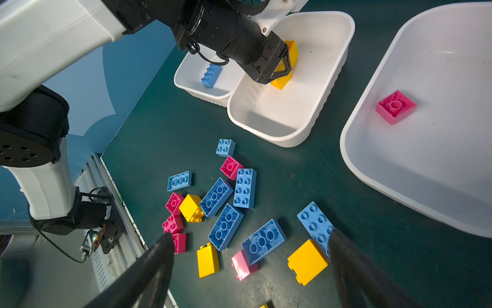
(1) Horizontally in the camera view, the space between the pink lego located at column 397, row 106 and the yellow brick located at column 308, row 261 lies on which side of the pink lego located at column 397, row 106, right or left?
Solution: left
(2) Using screen coordinates where y increases downward, is the dy needed to move a cursor from the pink lego located at column 397, row 106 to the yellow brick located at column 308, row 261 positive or negative?
Solution: positive
(3) Which direction, left or right as seen in the image, should the yellow brick located at column 308, row 261 be nudged to get it farther from the pink lego located at column 397, row 106?
Solution: left
(4) Is the claim 'the pink brick located at column 173, row 225 is nearer the camera than the yellow brick located at column 308, row 261' false?
Solution: yes
